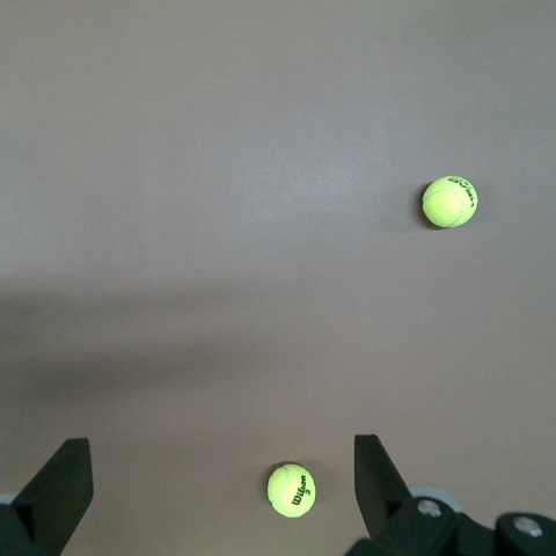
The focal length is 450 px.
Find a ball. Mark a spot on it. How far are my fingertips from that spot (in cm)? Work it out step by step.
Where the fingertips would meet: pixel (223, 443), depth ~ 16.4 cm
Ball: pixel (450, 197), depth ~ 55.6 cm
Forward = object depth - fingertip depth = 55.6 - 16.4 = 39.2 cm
Right of the fingertips ~ 25.6 cm
Down from the fingertips ~ -16.2 cm
Straight-line distance = sqrt(forward**2 + right**2 + down**2) = sqrt(39.2**2 + 25.6**2 + (-16.2)**2) = 49.5 cm
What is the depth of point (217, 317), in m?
0.64
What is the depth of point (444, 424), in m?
0.66
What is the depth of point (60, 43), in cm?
59.2
